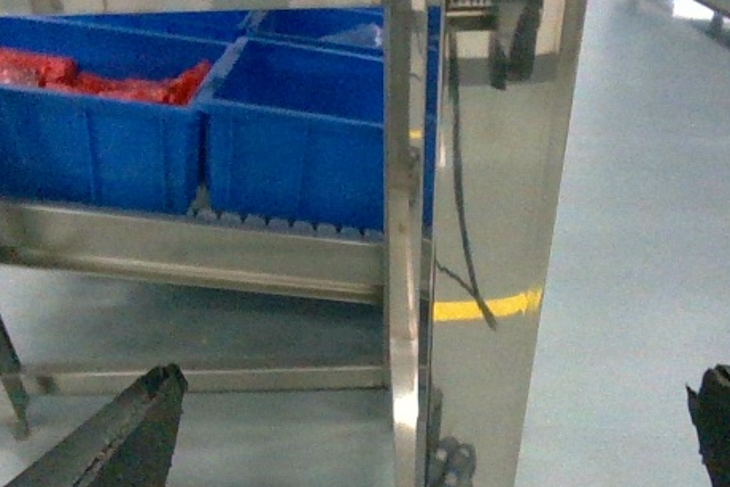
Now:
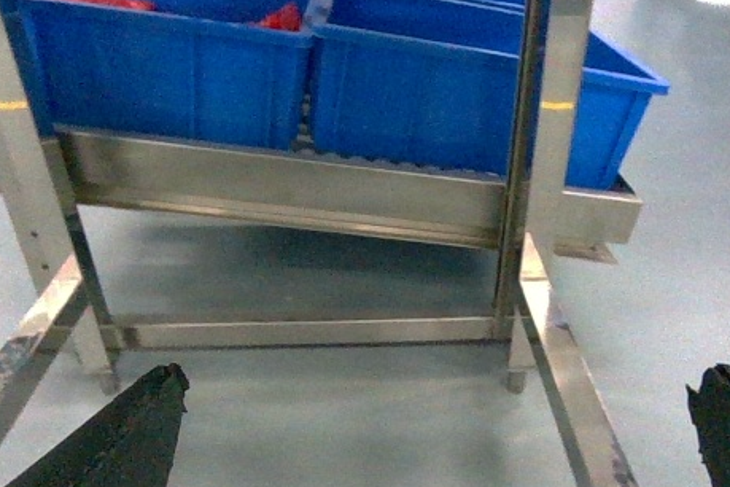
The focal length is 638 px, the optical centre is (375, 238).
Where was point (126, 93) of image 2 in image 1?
[28, 161]
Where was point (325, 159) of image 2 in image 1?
[217, 223]
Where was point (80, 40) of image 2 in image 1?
out of view
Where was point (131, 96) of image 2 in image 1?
[32, 164]
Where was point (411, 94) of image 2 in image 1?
[297, 161]
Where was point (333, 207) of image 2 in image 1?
[227, 266]
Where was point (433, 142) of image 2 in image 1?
[323, 203]
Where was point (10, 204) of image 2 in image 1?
out of view
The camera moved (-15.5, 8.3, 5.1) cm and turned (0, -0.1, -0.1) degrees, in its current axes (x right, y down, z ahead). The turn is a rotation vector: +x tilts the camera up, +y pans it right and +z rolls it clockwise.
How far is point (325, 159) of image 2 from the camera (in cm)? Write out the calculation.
Match in image 1: (217, 223)
Lens distortion: small
Corrected for the turn = (217, 223) rotated by (0, 0.1, 0.1) degrees = (218, 223)
Parallax in x = 218 - 325 = -107 px
Pixels from centre = 218 - 375 = -157 px
Depth = (focal length × move right - pixels from centre × move ahead) / parallax = (638 × (-15.5) - (-157) × 5.1) / (-107) = (-9889 - (-800.7)) / (-107) = -9088.3 / (-107) = 84.9 cm
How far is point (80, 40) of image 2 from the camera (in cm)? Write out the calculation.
Match in image 1: out of view, so can't triangulate
Depth ≈ 78.9 cm
